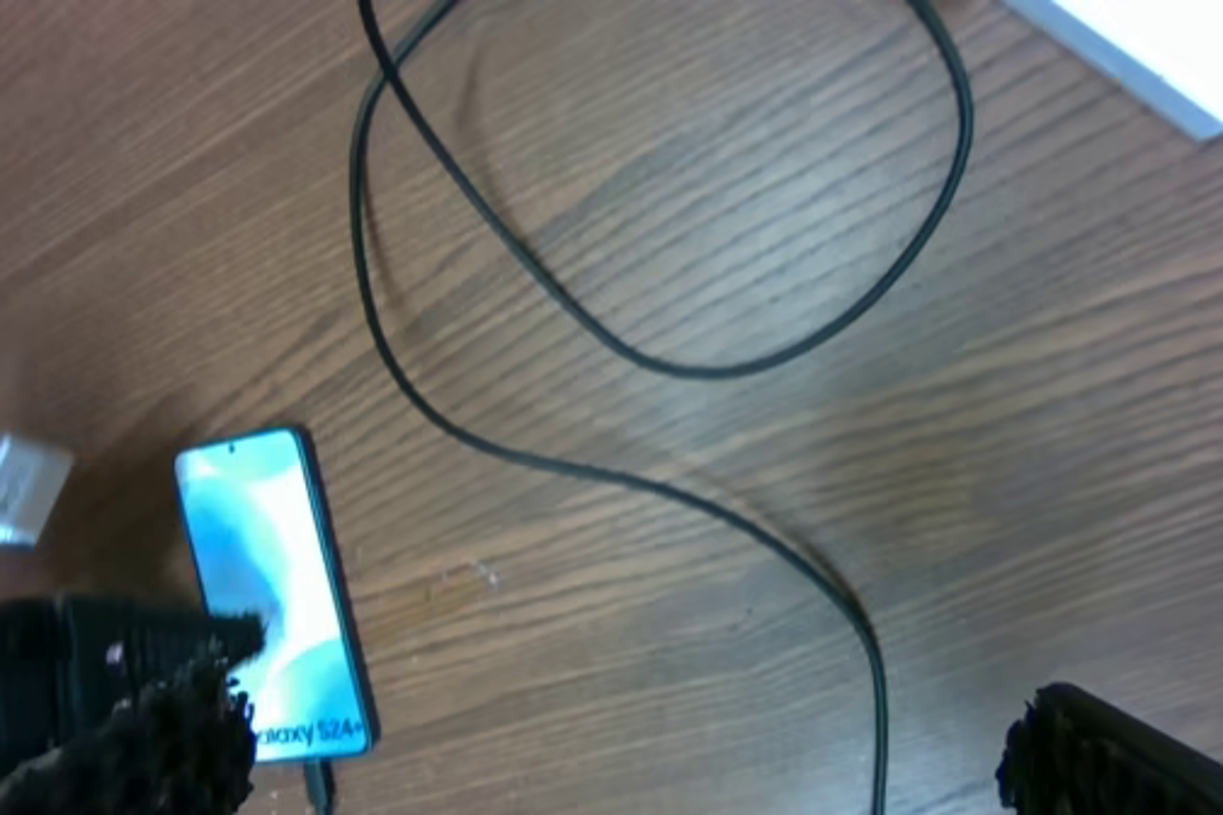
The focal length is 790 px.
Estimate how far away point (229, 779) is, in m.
0.090
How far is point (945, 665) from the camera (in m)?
0.310
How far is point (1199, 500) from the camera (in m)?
0.283
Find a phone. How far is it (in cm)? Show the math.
Location: (253, 498)
Edges: (237, 436), (313, 757)
Size in pixels = sqrt((313 - 237)**2 + (757 - 436)**2) = 330 px
True size ~ 15.7 cm
Distance = focal length * true size / size in pixels = 790 * 15.7 / 330 = 37.6 cm
